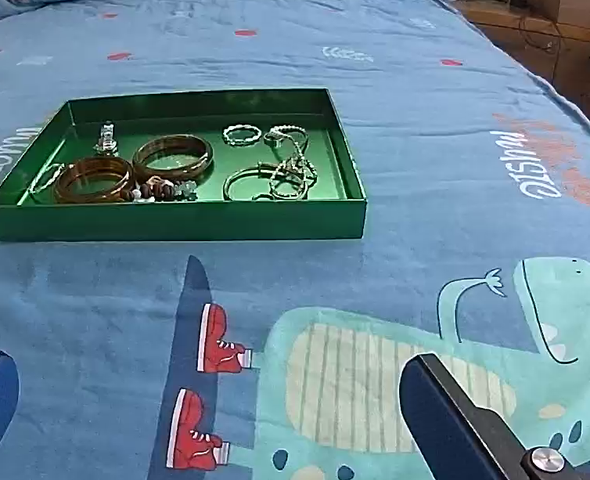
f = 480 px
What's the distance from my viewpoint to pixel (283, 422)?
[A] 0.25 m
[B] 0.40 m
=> [A] 0.25 m
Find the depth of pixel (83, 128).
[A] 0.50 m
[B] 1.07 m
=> [A] 0.50 m
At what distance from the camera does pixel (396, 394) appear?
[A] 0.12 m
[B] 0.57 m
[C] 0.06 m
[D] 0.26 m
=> [D] 0.26 m
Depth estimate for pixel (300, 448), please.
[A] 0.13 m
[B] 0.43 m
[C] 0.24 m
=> [C] 0.24 m
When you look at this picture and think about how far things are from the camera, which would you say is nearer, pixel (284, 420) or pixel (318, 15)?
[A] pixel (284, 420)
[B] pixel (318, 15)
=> [A] pixel (284, 420)
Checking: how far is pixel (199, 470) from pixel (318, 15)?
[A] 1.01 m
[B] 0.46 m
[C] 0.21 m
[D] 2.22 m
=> [A] 1.01 m
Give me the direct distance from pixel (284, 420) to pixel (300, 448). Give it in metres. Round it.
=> 0.02 m
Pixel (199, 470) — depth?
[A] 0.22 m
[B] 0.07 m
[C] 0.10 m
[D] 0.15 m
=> [A] 0.22 m
